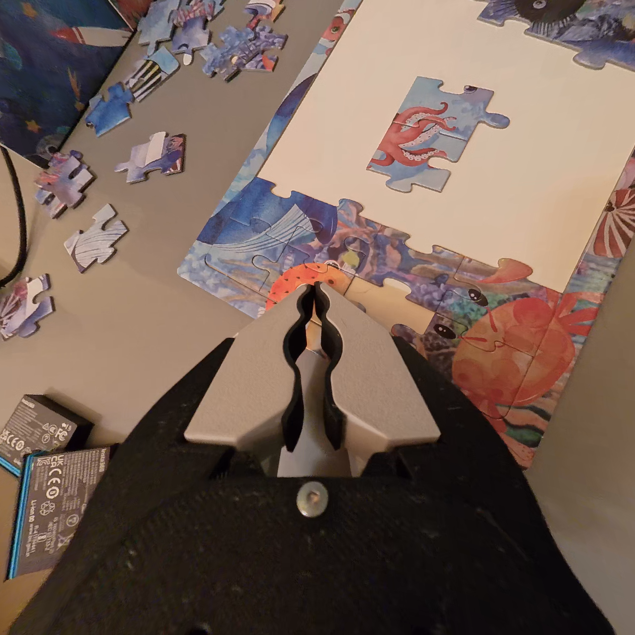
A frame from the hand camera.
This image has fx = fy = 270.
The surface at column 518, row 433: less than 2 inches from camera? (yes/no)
No
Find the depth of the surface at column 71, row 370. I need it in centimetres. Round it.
It's roughly 18 centimetres from the lens.
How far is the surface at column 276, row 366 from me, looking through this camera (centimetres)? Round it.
About 8 centimetres.
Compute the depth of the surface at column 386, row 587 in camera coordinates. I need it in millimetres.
It's about 40 millimetres away.
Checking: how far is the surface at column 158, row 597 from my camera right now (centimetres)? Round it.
It's about 4 centimetres away.
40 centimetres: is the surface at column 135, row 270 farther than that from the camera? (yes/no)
No
